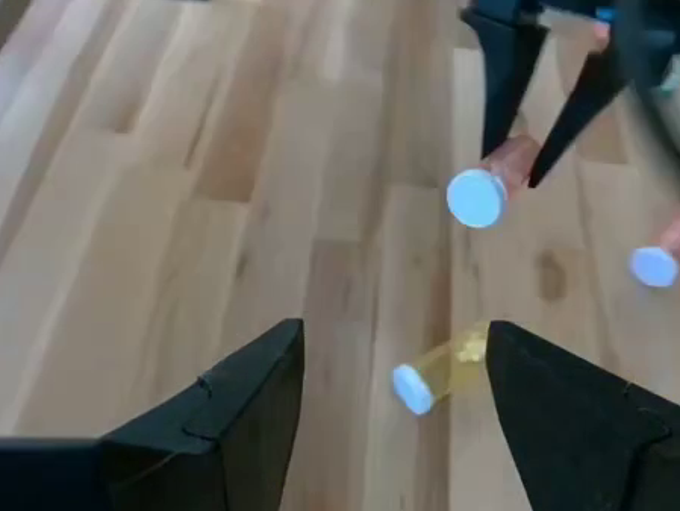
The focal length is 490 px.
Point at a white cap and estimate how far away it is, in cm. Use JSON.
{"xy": [476, 188], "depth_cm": 23.3}
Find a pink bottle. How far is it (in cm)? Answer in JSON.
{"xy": [658, 260], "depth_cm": 29.7}
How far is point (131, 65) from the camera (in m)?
0.360
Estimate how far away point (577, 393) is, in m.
0.072
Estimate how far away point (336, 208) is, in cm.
31.8
